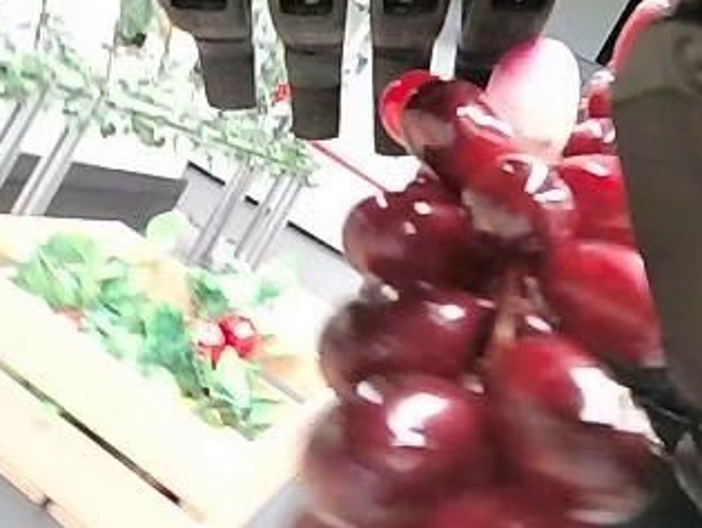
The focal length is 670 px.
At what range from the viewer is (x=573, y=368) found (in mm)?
123

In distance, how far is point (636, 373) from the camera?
0.12 m

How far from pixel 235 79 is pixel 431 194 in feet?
0.15

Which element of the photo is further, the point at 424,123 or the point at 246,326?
the point at 246,326

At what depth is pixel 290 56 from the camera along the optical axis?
0.458 ft

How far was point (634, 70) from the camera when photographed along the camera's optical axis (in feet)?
0.24

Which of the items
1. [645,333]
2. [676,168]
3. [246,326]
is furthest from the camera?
[246,326]

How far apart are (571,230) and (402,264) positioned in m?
0.03

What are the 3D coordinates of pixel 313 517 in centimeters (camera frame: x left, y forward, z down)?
(0.8, 14.1, 5.0)

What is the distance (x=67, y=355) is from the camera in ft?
2.03

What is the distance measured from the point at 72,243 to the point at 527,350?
80.8cm

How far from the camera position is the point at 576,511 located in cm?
12.4

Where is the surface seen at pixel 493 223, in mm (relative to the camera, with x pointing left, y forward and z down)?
(-27, 125, -8)

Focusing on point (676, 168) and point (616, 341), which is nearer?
point (676, 168)

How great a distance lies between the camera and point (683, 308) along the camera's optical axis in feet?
0.29

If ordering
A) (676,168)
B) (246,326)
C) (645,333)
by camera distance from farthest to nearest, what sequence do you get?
(246,326) → (645,333) → (676,168)

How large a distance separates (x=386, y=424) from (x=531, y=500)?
1.13 inches

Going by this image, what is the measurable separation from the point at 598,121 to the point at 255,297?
0.74m

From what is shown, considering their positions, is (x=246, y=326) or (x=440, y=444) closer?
(x=440, y=444)

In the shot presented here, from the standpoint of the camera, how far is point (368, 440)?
0.13m

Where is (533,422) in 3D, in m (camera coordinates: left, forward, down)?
(-0.033, 0.123, 0.028)

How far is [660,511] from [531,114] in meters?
0.09

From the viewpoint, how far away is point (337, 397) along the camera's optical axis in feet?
0.45
